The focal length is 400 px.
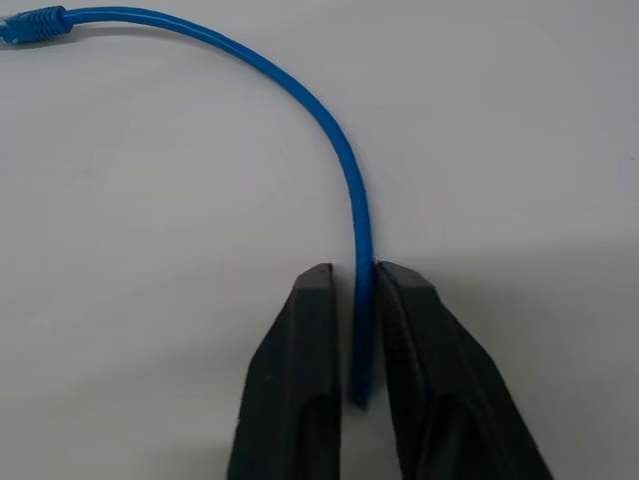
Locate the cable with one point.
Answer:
(344, 150)

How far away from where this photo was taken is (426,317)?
0.071 meters

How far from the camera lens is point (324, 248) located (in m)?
0.101

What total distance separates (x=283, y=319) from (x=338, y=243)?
0.034 metres

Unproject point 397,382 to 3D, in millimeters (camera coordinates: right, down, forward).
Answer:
(15, 26, 72)

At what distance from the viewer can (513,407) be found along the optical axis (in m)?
0.060

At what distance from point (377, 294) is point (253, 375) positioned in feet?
0.112

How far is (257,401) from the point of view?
0.061m

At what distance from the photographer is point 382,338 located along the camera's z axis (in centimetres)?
8.2

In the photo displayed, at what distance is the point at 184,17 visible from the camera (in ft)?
0.420

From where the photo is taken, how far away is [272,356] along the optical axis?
0.218ft

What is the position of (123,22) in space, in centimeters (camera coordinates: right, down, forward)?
(-6.6, -7.5, 13.4)

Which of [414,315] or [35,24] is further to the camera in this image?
[35,24]

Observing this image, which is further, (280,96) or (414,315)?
(280,96)

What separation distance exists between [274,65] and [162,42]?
4.4cm

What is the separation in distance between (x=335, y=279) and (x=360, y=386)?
2.6cm

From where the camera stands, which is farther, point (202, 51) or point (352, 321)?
point (202, 51)

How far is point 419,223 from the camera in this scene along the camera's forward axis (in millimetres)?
99
